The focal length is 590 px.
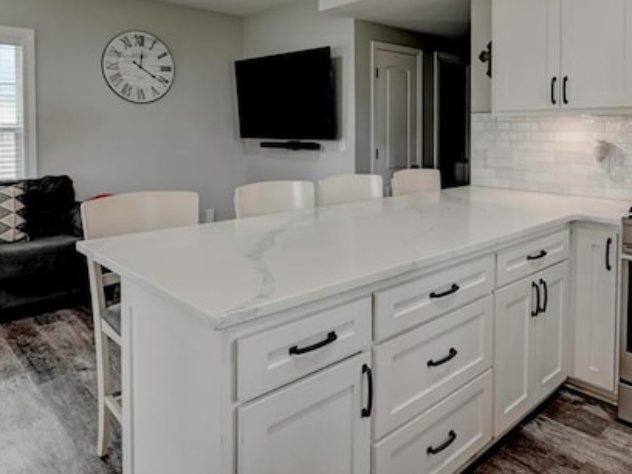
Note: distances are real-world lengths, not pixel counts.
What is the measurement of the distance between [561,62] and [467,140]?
12.4 ft

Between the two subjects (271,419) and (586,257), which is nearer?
(271,419)

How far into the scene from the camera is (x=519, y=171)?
12.4 feet

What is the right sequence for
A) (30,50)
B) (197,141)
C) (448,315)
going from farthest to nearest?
1. (197,141)
2. (30,50)
3. (448,315)

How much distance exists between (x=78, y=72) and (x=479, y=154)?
3.64 m

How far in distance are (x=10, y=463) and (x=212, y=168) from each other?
173 inches

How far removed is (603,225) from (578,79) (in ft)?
2.64

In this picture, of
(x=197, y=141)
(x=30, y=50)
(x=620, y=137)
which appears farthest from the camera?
(x=197, y=141)

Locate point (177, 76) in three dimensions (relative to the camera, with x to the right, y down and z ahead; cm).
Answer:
(-139, -161, 610)

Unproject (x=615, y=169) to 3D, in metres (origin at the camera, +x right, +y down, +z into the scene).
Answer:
(1.69, -0.38, 3.28)

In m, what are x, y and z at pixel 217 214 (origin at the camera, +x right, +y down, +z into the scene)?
(-1.08, -0.24, 6.57)

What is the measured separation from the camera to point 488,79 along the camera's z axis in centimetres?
395

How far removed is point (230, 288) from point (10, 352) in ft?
9.45

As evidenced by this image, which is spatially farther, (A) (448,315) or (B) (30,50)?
(B) (30,50)

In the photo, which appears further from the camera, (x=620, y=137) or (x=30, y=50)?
(x=30, y=50)

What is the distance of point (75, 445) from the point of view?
8.31ft

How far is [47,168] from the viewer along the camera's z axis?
208 inches

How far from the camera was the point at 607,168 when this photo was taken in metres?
3.31

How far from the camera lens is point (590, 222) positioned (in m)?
2.76

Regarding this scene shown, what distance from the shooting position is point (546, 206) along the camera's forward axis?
9.72 ft

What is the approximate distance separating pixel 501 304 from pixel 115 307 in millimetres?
1534

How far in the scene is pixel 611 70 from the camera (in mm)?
2885

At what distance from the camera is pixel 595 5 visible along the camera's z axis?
115 inches
